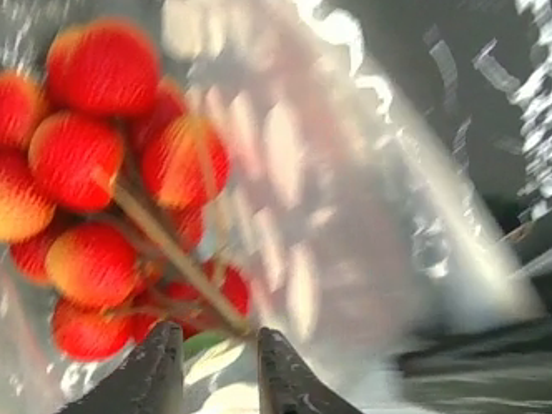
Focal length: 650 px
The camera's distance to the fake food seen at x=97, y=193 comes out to 10.0 inches.
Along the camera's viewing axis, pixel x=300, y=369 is 4.2 inches out.
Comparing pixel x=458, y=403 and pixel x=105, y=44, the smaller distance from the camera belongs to pixel x=458, y=403.
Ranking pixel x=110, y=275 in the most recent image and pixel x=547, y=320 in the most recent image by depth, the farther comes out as pixel x=110, y=275 in the most recent image.
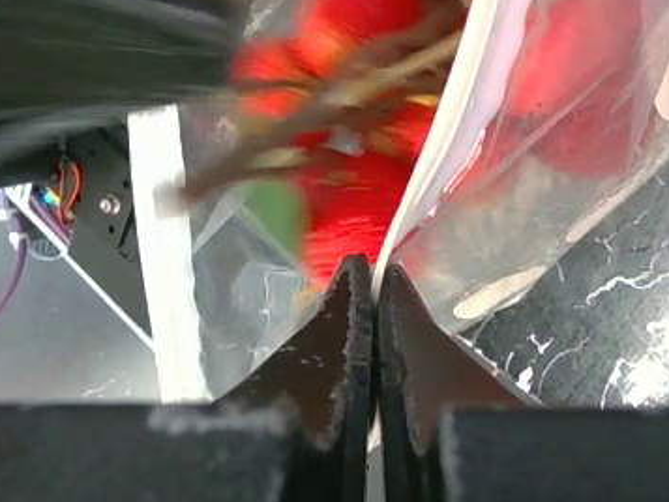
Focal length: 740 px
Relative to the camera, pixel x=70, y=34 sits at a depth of 3.5 inches.
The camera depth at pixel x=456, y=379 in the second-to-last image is 4.2 inches.
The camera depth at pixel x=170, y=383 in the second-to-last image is 4.5 inches.
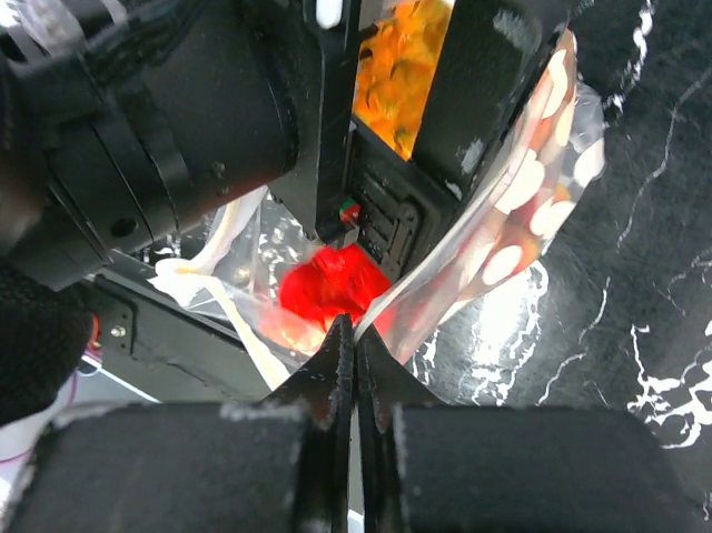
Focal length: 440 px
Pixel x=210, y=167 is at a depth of 4.3 inches.
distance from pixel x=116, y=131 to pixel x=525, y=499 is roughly 4.0 inches
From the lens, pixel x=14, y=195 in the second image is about 23.9 inches away.
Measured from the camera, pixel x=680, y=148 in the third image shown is 10.6 inches away.
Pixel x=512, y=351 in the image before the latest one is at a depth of 15.0 inches.
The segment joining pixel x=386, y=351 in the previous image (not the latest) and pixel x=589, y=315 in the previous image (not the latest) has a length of 10.9 inches.
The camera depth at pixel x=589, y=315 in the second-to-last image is 13.8 inches.
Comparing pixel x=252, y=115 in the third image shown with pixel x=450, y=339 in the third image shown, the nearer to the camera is pixel x=252, y=115 in the third image shown.
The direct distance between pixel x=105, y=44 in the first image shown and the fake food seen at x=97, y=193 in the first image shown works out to 2.3 inches.
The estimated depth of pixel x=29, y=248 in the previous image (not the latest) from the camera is 24.0 inches.
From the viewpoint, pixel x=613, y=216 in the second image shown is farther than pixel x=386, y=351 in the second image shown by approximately 9.1 inches.
